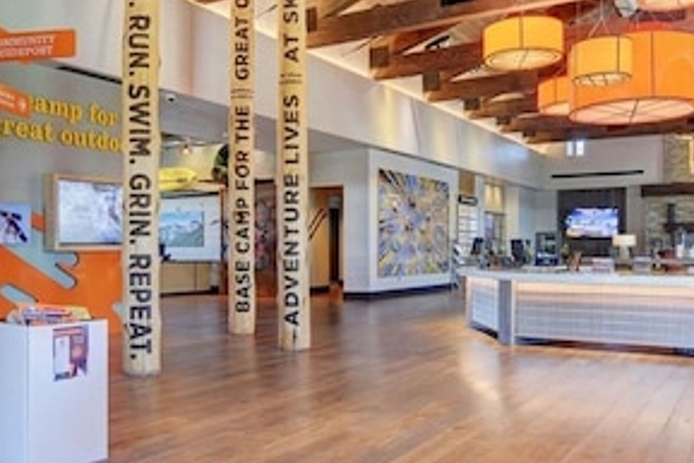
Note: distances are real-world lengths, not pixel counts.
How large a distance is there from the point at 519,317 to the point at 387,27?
4.57 m

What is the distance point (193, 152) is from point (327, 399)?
416 inches

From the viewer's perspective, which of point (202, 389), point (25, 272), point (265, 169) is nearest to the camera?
point (202, 389)

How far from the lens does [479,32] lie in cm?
1292

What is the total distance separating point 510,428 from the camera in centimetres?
406

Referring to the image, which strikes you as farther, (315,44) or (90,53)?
(315,44)

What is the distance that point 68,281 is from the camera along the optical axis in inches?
298

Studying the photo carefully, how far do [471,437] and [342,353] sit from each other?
9.84 feet

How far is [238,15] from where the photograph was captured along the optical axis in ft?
24.6

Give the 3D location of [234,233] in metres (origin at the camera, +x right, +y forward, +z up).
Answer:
(-1.23, 7.46, -0.04)

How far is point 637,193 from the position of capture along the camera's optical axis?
20.4m

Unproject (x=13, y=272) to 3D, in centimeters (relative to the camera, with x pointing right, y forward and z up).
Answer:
(-349, 709, -43)

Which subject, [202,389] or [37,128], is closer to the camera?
[202,389]

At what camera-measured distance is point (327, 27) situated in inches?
400

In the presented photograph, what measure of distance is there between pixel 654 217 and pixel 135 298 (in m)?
17.9

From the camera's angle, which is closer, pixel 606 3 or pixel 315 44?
pixel 315 44

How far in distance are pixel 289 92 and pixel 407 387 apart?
3.57m

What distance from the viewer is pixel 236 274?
785 centimetres

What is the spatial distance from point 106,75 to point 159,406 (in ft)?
15.0

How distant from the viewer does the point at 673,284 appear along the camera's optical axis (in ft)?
22.1

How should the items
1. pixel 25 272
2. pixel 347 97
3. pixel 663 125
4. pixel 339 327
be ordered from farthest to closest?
pixel 663 125, pixel 347 97, pixel 339 327, pixel 25 272

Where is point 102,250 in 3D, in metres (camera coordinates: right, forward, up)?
(-2.83, 7.90, -0.23)

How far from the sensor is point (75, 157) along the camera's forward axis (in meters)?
7.67
